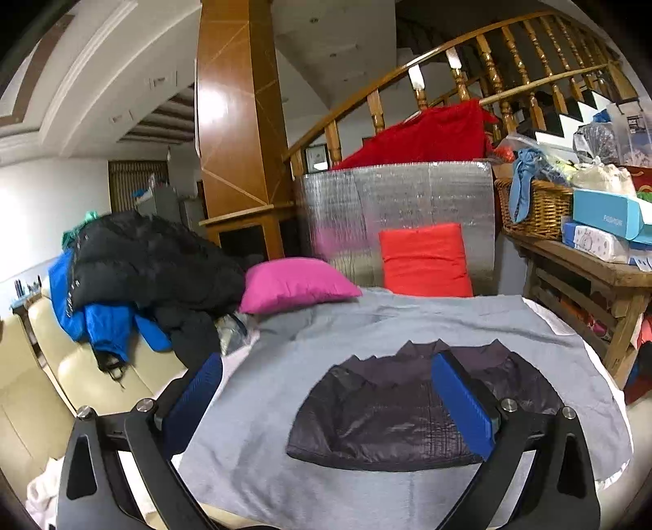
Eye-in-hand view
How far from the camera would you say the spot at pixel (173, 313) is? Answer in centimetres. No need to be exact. I'd estimate 64 centimetres.
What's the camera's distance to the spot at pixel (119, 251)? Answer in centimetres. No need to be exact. I'd estimate 55 centimetres.
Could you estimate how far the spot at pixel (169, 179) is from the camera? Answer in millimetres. The camera is 4286 millimetres from the spot at pixel (169, 179).
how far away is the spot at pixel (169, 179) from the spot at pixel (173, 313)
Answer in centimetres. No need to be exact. Looks like 517 centimetres.
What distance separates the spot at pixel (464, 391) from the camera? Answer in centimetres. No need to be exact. Approximately 8 centimetres.
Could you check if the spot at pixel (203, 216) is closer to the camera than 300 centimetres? no
